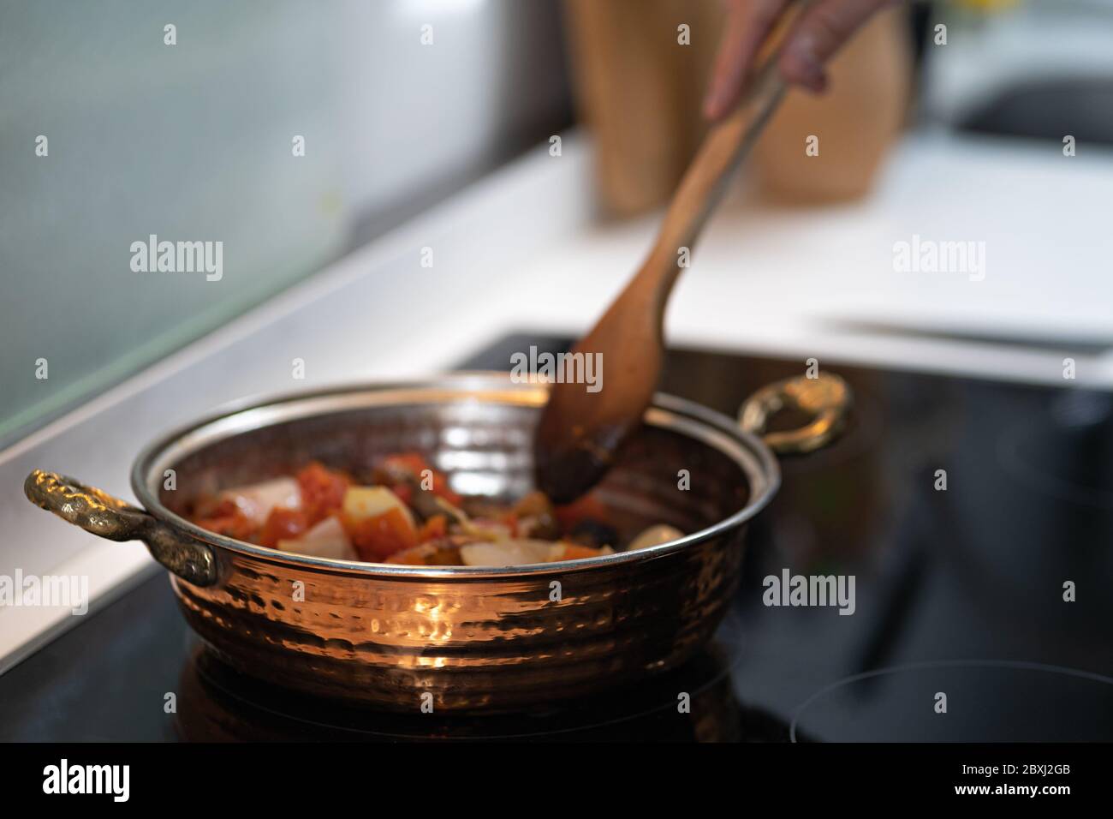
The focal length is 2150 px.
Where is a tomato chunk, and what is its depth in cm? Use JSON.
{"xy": [381, 535], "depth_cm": 70.5}
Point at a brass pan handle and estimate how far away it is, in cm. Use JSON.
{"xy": [122, 525], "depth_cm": 64.9}
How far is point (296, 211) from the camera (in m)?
0.978
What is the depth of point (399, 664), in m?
0.644
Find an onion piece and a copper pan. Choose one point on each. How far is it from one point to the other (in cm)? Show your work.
Onion piece: pixel (264, 499), depth ≈ 74.2 cm
Copper pan: pixel (464, 602), depth ≈ 63.4 cm
Offset across the image ≈ 7.8 cm
Depth offset = 74.2 - 63.4 = 10.8 cm
Total distance = √(offset across the image² + depth offset²) = √(7.8² + 10.8²) = 13.3 cm
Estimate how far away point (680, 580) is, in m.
0.663
